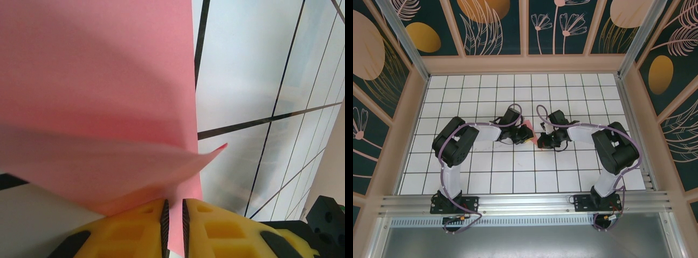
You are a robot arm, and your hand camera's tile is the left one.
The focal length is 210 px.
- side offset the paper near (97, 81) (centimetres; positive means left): +2.1
